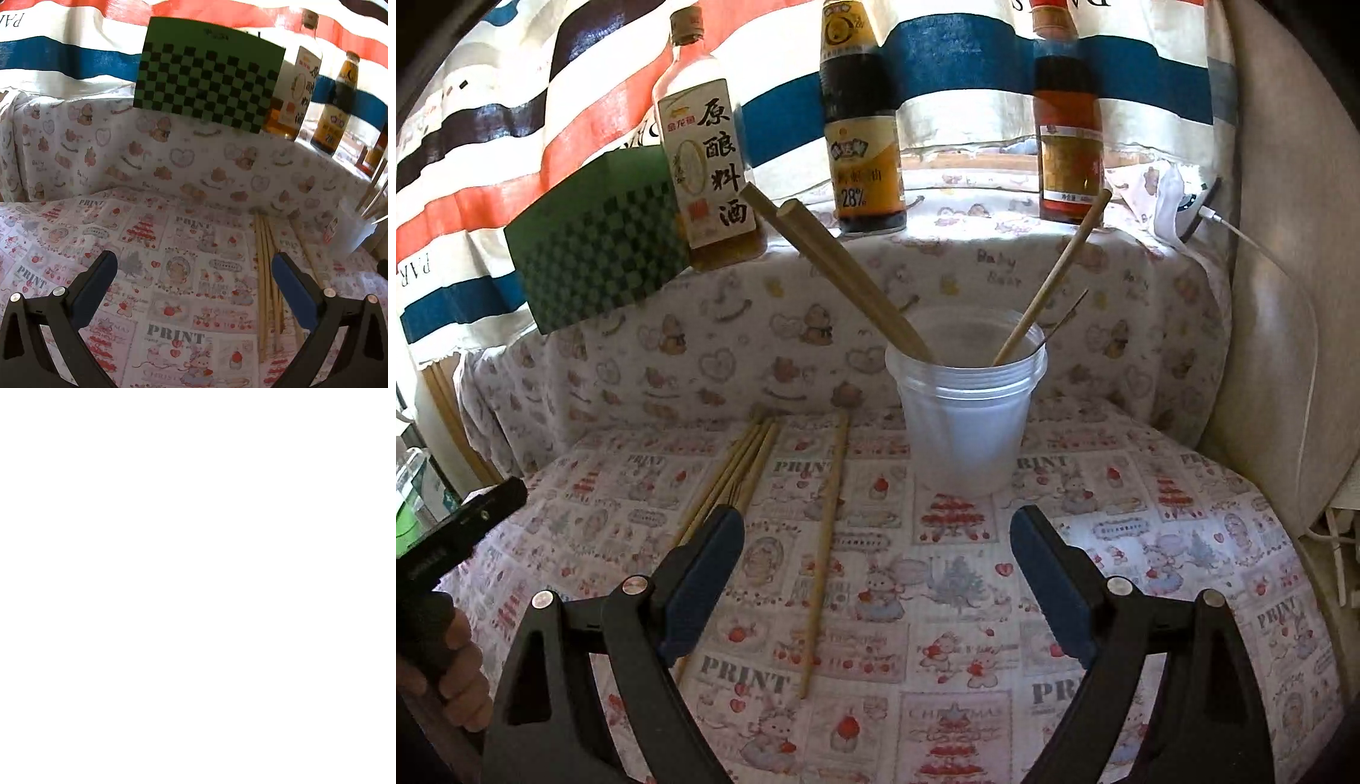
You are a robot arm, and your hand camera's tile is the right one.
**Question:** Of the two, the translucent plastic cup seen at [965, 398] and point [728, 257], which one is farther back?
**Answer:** Point [728, 257].

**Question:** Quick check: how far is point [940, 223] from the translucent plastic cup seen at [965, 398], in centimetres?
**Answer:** 17.8 cm.

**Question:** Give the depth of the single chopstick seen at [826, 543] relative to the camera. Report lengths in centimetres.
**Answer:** 22.2 cm.

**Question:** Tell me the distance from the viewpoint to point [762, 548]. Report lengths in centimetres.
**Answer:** 22.2 cm.

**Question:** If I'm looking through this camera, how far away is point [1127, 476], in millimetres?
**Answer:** 228 mm.

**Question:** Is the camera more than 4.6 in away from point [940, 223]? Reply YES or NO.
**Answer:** YES.

